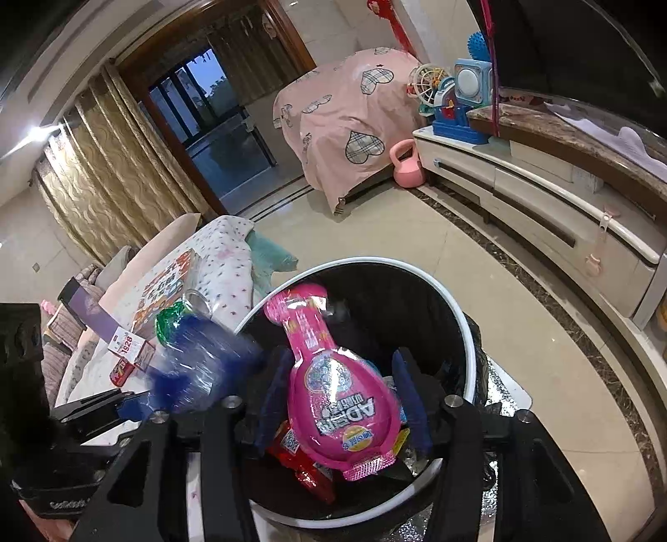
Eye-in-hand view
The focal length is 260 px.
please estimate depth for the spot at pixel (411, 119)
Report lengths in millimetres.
Approx. 1081 mm.
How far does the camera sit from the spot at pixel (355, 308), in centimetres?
Approx. 24.6 cm.
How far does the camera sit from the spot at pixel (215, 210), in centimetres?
Approx. 213.5 cm.
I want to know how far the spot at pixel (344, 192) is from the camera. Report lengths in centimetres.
Approx. 129.7 cm.
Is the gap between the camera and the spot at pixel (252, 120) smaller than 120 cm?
No.
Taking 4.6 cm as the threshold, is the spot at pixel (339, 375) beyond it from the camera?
Yes.
